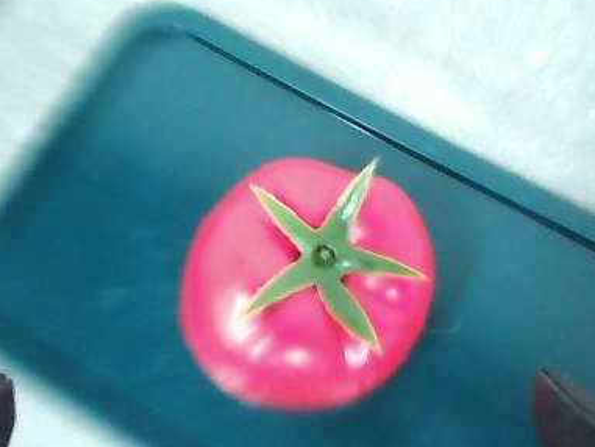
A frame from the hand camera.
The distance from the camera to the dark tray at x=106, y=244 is two hundred seventy-seven millimetres.
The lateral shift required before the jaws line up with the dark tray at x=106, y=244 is sixty-six millimetres left.
